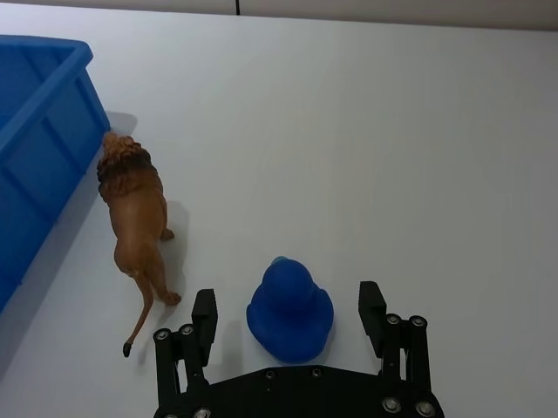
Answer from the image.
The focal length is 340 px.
1. Of the table at (x=392, y=131) and the small blue rounded toy at (x=289, y=319), which is a longer way from the camera?
the table
2. Using depth, how far is the small blue rounded toy at (x=289, y=319) from the table at (x=392, y=131)?
20.4 cm
3. Is the separation between the brown shaggy doll at (x=135, y=205) and the camera under 10 cm?
nope
4. What's the z-distance of the surface at (x=519, y=303) from the camera?
21.0 cm
5. depth of the surface at (x=491, y=59) relative to the surface at (x=531, y=110), how much more
5.2 cm
6. Find the distance between the brown shaggy doll at (x=135, y=205) and the surface at (x=137, y=131).
14.0 cm
7. Camera distance of the surface at (x=85, y=57)?
24.8 cm
